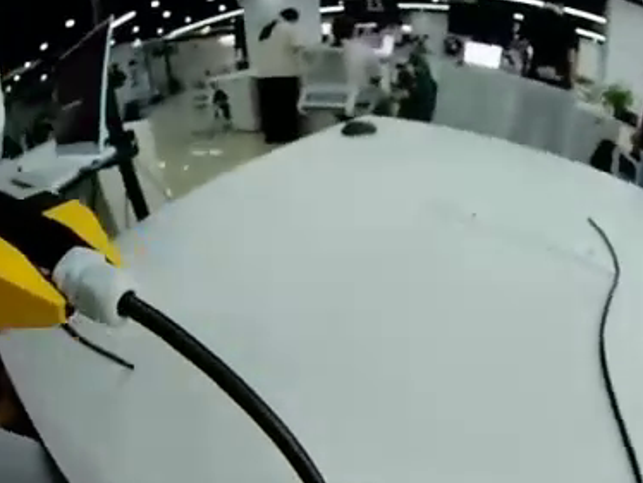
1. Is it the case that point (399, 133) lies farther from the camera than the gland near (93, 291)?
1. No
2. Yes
2. Yes
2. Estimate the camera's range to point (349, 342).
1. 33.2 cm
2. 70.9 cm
1. 33.2 cm
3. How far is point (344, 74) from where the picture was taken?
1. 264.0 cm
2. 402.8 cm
1. 264.0 cm
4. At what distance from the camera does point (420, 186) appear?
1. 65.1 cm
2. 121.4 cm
1. 65.1 cm
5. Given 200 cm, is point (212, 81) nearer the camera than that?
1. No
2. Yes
1. No
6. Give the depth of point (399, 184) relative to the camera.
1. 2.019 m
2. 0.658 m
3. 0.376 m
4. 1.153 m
2. 0.658 m
